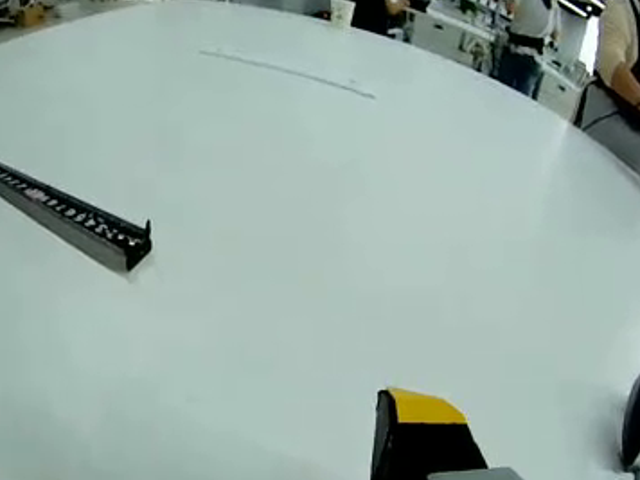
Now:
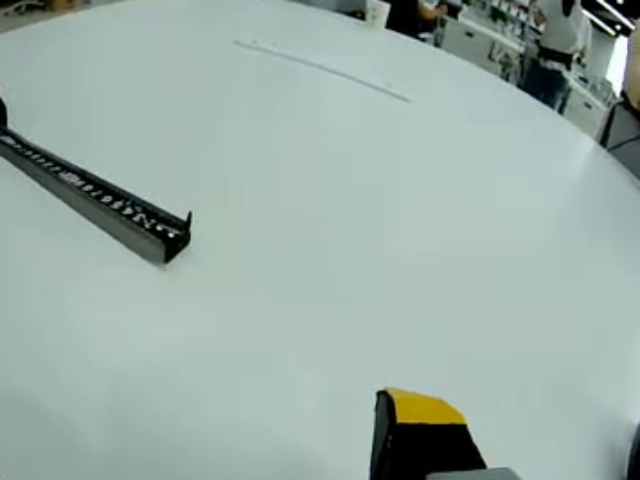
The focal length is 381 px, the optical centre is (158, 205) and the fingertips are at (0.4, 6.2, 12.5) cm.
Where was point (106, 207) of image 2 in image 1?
[70, 220]
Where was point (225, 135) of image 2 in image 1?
[188, 144]
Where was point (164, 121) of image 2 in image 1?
[128, 134]
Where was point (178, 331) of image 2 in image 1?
[145, 337]
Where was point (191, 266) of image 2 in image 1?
[154, 274]
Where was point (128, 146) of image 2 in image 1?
[92, 160]
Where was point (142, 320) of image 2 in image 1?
[110, 328]
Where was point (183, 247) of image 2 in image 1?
[144, 254]
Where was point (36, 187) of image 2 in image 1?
[5, 205]
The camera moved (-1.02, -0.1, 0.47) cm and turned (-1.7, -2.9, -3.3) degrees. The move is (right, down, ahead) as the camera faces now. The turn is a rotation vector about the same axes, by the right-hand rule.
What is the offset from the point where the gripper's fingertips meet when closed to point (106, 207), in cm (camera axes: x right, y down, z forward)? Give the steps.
Same point in image 1: (70, 220)
Lens distortion: too large to triangulate
Estimated depth ≈ 24.4 cm
Right of the camera = (x - centre x) · depth / focal length = (106 - 158) · 24.4 / 381 = -3.3 cm
Down from the camera = (y - centre y) · depth / focal length = (207 - 205) · 24.4 / 381 = 0.1 cm
Offset = (right, down, depth) - fingertips = (-3.3, 0.1, 24.4) - (0.4, 6.2, 12.5) = (-3.7, -6.1, 11.9) cm
Between the fingers? no
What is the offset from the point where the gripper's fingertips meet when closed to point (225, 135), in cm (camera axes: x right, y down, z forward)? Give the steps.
Same point in image 1: (188, 144)
Lens distortion: too large to triangulate
Estimated depth ≈ 32.8 cm
Right of the camera ≈ 5.9 cm
Down from the camera ≈ -6.1 cm
Offset = (right, down, depth) - fingertips = (5.9, -6.1, 32.8) - (0.4, 6.2, 12.5) = (5.5, -12.3, 20.3) cm
Between the fingers? no
